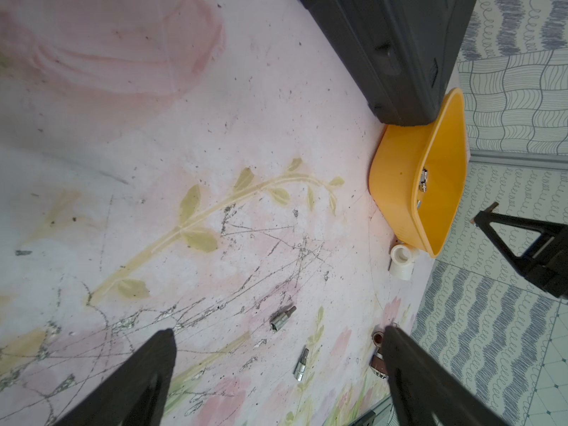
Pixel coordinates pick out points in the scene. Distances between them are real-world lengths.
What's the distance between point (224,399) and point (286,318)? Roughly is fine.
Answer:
3 in.
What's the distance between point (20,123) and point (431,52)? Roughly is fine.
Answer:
11 in.
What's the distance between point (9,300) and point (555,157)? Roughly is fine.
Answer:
41 in.
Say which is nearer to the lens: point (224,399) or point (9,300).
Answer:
Point (9,300).
